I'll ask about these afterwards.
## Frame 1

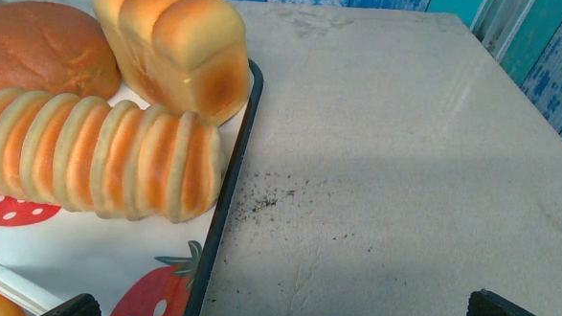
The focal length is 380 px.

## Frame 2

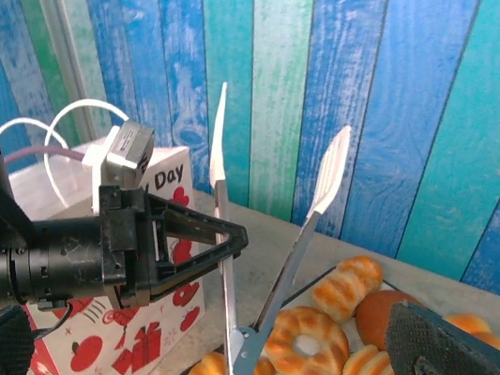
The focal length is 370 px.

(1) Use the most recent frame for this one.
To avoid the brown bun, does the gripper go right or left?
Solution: Left
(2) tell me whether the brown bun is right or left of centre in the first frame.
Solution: Left
